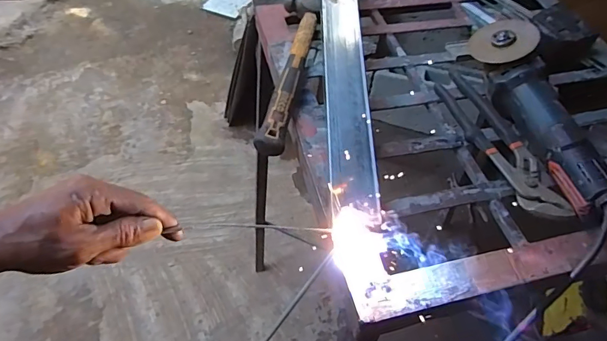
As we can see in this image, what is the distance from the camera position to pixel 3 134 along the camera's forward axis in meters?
1.70

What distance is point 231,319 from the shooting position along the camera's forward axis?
4.082 ft

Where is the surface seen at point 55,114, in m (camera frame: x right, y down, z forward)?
(-1.012, -0.230, 1.789)

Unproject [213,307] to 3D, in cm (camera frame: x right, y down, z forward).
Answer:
(-26.8, 41.0, 127.8)

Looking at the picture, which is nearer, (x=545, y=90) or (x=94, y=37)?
(x=545, y=90)

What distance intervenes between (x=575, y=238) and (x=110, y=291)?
1273 millimetres

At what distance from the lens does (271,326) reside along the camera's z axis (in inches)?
49.35

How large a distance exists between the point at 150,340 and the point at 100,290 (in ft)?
0.79

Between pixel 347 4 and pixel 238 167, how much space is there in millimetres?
1103

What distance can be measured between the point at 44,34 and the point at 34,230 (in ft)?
7.17

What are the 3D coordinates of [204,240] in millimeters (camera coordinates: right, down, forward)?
(-330, 234, 1432)

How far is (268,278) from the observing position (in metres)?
1.34

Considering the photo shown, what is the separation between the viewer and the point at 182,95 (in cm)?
190.5

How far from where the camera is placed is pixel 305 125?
528 millimetres

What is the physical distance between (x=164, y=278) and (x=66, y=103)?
96.4cm

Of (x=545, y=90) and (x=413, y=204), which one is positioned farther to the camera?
(x=545, y=90)

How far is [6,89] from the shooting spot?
1869 mm

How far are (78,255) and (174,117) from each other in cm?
151.7

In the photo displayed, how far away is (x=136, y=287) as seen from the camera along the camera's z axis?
4.338 feet

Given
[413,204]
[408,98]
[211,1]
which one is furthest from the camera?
[211,1]

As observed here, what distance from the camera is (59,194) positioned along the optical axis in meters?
0.34

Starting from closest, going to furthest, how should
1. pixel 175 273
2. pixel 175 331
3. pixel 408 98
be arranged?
1. pixel 408 98
2. pixel 175 331
3. pixel 175 273
